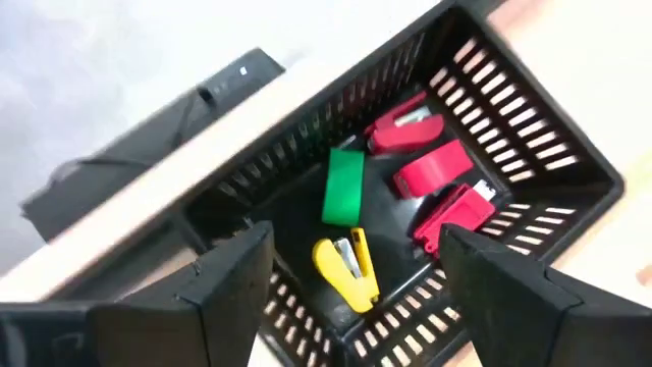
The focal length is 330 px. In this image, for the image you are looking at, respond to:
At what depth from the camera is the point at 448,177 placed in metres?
0.161

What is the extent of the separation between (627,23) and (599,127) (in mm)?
72

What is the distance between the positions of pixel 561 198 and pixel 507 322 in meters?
0.104

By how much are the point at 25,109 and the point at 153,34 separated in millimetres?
455

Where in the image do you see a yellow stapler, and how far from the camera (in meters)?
(346, 274), 0.157 meters

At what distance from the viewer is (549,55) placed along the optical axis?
0.655 ft

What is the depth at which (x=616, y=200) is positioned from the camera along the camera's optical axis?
0.443ft

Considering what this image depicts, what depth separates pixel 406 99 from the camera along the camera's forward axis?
17.8cm

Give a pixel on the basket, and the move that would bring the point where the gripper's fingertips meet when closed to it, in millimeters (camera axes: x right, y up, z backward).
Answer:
(530,134), offset (86, 44, -47)

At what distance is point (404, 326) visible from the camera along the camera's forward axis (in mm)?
149

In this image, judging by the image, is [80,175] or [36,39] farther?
[36,39]

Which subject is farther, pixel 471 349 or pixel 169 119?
pixel 169 119

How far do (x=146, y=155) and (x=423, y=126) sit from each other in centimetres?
50.7

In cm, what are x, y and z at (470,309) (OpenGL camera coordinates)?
(3.8, -3.3, -8.8)

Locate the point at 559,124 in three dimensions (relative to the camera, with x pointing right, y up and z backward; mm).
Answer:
(101, 27, -143)

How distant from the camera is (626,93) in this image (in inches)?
7.86

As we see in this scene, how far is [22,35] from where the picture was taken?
3.440 feet

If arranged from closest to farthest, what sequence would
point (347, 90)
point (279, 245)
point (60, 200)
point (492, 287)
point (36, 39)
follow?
point (492, 287), point (347, 90), point (279, 245), point (60, 200), point (36, 39)

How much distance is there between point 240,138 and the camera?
7.12 inches
